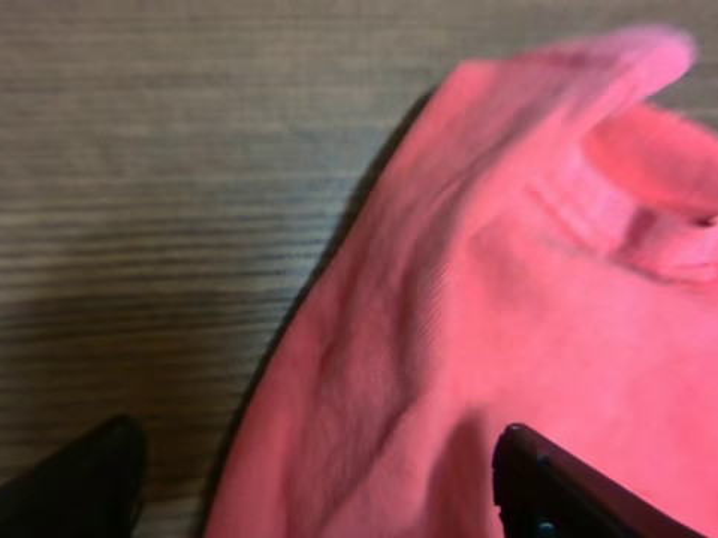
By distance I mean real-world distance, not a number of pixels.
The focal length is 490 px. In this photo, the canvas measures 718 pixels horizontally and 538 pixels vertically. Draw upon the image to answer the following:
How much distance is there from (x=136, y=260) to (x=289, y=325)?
0.133ft

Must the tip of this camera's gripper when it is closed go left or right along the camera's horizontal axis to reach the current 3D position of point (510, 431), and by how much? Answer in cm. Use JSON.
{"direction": "right", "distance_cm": 3.6}

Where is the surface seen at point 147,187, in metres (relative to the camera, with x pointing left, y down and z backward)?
(0.053, -0.020, -0.118)

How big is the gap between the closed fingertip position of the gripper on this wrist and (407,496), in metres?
0.025

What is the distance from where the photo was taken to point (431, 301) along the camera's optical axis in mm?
107

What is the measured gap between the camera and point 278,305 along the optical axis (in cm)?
12.0

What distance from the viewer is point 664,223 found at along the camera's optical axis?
0.126 m

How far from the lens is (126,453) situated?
85 millimetres

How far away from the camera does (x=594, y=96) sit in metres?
0.111

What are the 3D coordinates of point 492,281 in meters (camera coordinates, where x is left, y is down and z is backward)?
(-0.031, 0.003, -0.115)

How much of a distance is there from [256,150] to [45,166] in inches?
2.06

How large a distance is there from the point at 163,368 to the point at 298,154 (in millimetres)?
63

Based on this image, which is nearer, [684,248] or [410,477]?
[410,477]

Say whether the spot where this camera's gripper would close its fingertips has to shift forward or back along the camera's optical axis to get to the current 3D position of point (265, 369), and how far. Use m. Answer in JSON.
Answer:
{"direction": "forward", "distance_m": 0.022}

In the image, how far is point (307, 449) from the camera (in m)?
0.107

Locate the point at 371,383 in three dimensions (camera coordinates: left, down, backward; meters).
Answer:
(-0.003, 0.025, -0.107)

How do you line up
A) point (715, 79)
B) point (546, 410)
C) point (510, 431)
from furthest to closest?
point (715, 79)
point (546, 410)
point (510, 431)

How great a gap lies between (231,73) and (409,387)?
9.2 cm

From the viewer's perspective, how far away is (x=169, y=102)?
4.81 inches

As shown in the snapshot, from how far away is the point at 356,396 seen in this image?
0.352ft

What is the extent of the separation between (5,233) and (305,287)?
7.4cm

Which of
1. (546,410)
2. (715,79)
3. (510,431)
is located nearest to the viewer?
(510,431)

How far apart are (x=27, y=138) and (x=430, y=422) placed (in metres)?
0.118

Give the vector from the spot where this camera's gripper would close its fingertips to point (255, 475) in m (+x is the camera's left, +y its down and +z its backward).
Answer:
(0.015, 0.012, -0.011)

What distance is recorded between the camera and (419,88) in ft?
0.443

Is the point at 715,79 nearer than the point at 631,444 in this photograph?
No
